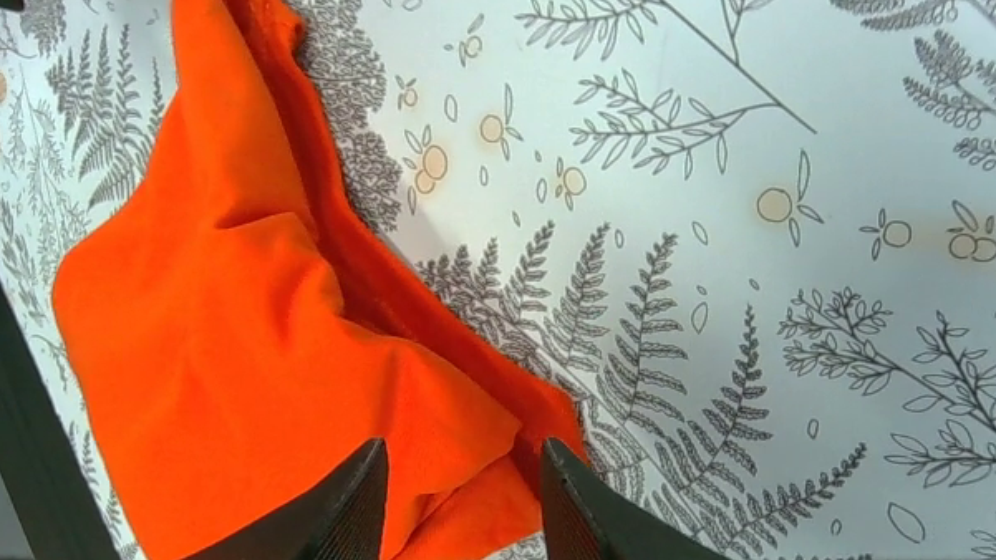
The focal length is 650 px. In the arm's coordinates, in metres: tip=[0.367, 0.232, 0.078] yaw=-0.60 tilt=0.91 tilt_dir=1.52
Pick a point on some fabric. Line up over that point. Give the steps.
Fabric: at (247, 335)
Spot straight below the gripper: (578, 408)
Offset right in the image ≈ -0.078 m
Offset up in the image ≈ 0.023 m
Image right, in the arm's axes = (cos(yaw), sin(yaw)) = (cos(-0.60), sin(-0.60)) = (0.825, -0.565)
Image up, in the arm's axes = (-sin(yaw), cos(yaw)) = (0.565, 0.825)
Move = offset right × image right + offset up × image up = -0.078 × (0.825, -0.565) + 0.023 × (0.565, 0.825) = (-0.051, 0.063) m
Target = tip + move = (0.367, 0.232) + (-0.051, 0.063) = (0.316, 0.295) m
Length of the move = √((-0.051)² + 0.063²) = 0.081 m
Lined up before moving (within 0.02 m)? 0.081 ≥ 0.02, so no
